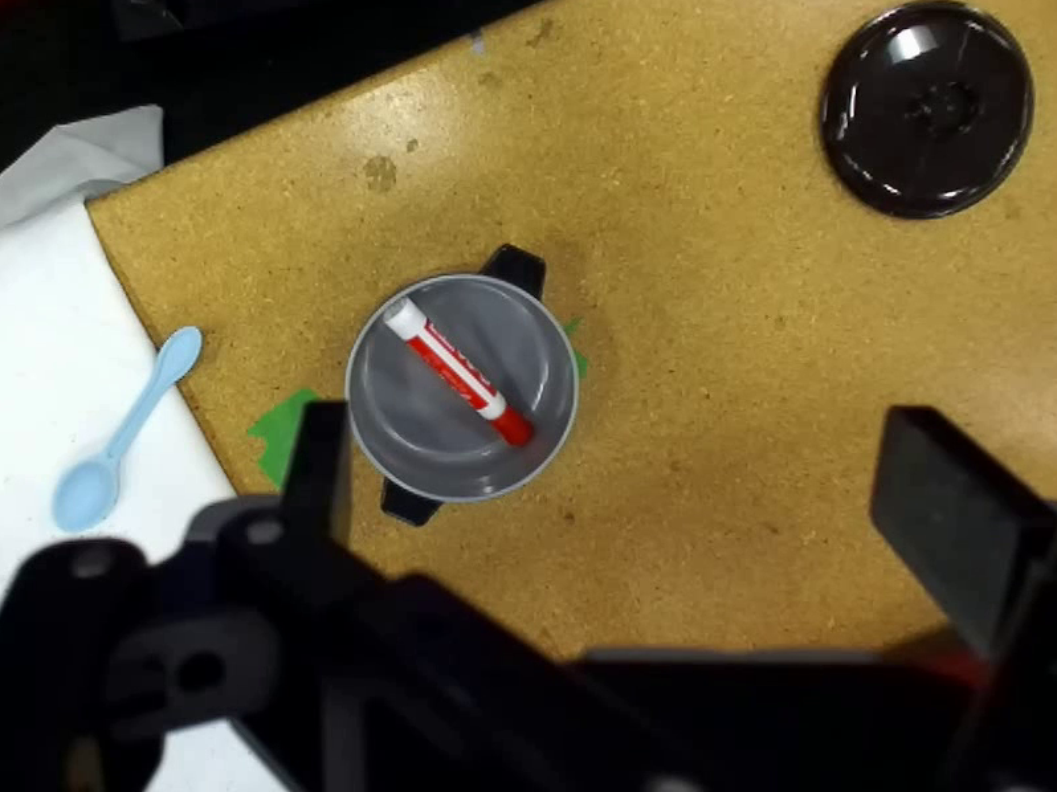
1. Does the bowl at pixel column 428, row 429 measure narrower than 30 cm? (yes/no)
Yes.
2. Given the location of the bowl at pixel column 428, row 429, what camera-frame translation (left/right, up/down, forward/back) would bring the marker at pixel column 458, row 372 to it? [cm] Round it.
2 cm left, 4 cm down and 5 cm forward.
